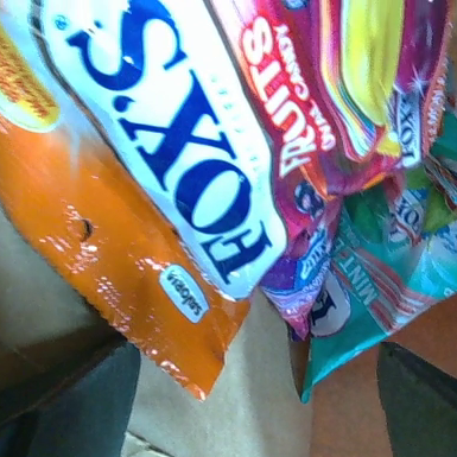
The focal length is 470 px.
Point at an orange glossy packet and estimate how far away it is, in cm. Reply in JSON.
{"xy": [64, 189], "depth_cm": 10.6}
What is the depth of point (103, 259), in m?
0.116
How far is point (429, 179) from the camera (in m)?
0.191
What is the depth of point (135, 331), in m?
0.125
